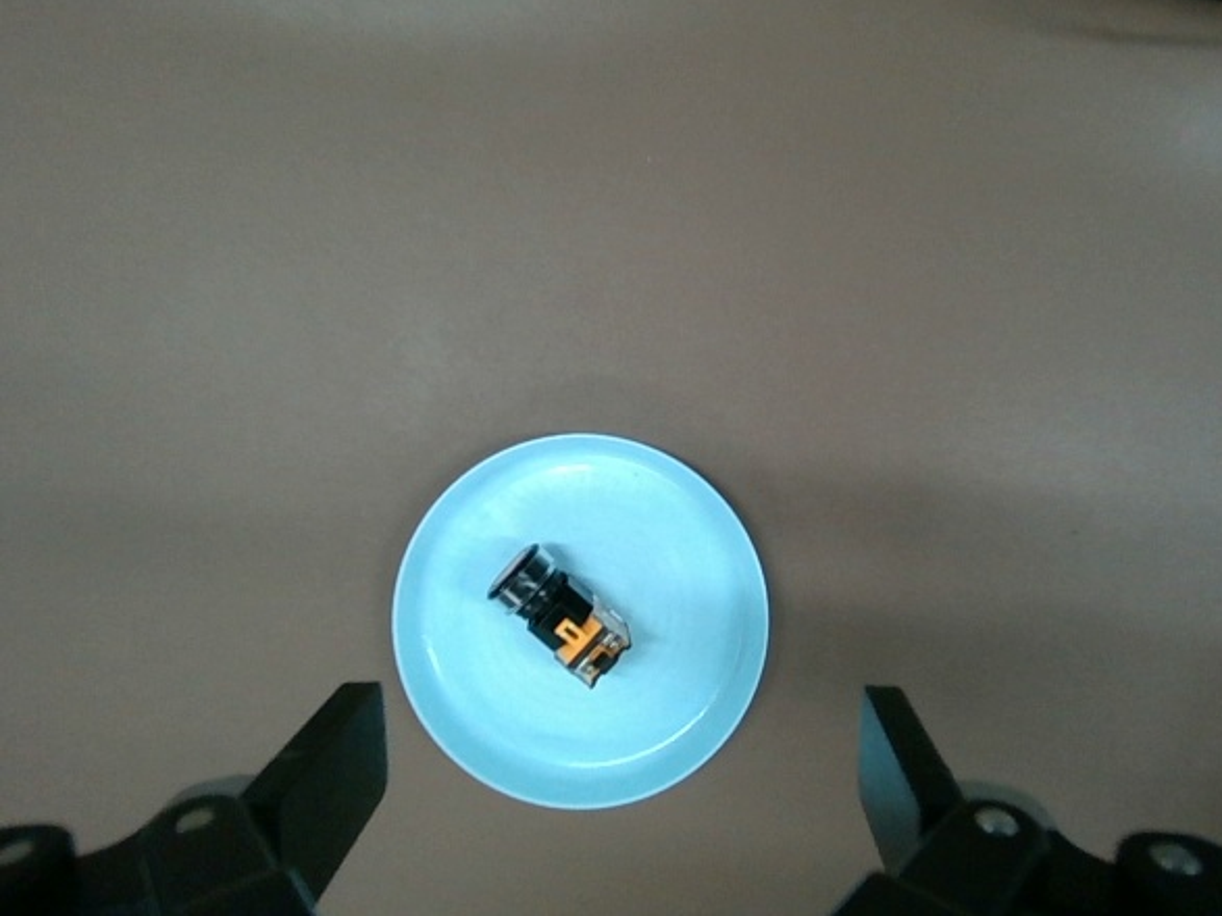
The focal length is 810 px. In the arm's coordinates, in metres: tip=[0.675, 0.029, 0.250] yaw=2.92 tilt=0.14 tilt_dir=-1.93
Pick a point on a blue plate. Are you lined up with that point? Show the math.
Blue plate: at (627, 519)
Where the gripper would land: (645, 571)
Gap right in the image ≈ -0.008 m
Gap up in the image ≈ 0.027 m
Image right, in the arm's axes = (cos(yaw), sin(yaw)) = (cos(2.92), sin(2.92)) = (-0.976, 0.220)
Image up, in the arm's axes = (-sin(yaw), cos(yaw)) = (-0.220, -0.976)
Move = gap right · image right + gap up · image up = -0.008 · (-0.976, 0.220) + 0.027 · (-0.220, -0.976) = (0.002, -0.028) m
Target = tip + move = (0.675, 0.029) + (0.002, -0.028) = (0.677, 0.001) m
Distance to move = √(0.002² + (-0.028)²) = 0.028 m
Lined up (within 0.02 m)? 0.028 ≥ 0.02, so no
